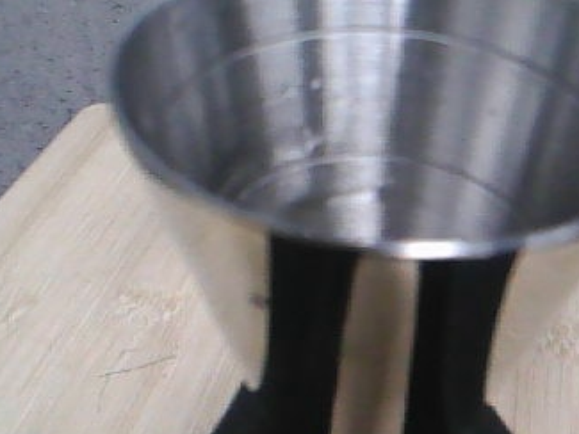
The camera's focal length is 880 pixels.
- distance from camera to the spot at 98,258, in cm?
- Roughly 28.2cm from the viewpoint.
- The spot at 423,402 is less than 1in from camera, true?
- No
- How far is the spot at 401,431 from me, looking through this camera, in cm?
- Somewhere near 8.1cm.
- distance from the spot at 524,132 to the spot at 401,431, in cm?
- Looks like 3.4cm.
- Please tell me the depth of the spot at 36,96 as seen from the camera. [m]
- The camera is 0.394m from the spot at 36,96.
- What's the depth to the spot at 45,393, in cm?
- The camera is 24.0cm from the spot at 45,393.
